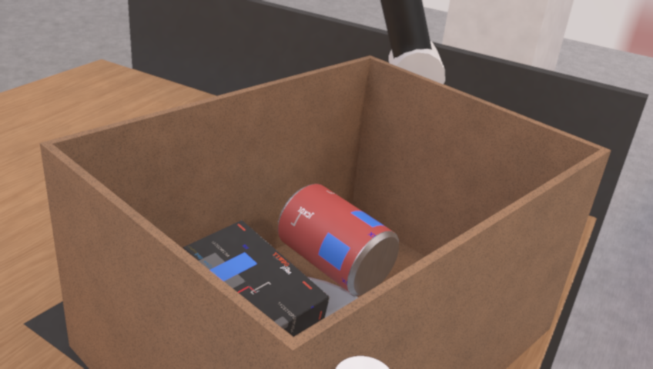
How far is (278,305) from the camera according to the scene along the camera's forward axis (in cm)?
55.4

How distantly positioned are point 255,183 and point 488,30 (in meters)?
2.04

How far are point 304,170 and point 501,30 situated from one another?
196.6 cm

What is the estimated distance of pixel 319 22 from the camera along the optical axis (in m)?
1.13

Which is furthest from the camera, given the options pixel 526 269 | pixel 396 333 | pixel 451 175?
pixel 451 175

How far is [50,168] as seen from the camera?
525 millimetres

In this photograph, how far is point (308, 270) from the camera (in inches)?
30.12

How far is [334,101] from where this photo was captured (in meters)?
0.76

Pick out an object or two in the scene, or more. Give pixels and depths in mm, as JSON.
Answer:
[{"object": "can", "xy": [338, 238], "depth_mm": 632}]

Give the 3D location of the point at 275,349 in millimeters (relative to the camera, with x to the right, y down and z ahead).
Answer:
(-28, 91, 363)

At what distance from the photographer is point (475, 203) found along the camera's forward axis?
72.9 cm

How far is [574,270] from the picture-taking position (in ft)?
2.68

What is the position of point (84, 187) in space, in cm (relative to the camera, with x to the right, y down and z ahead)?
(-18.0, 0.3, 48.7)

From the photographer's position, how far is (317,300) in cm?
56.5

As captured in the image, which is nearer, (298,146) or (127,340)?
(127,340)

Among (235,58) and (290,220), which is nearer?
(290,220)

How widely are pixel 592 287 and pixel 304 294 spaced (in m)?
1.87

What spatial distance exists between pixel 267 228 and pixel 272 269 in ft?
0.60
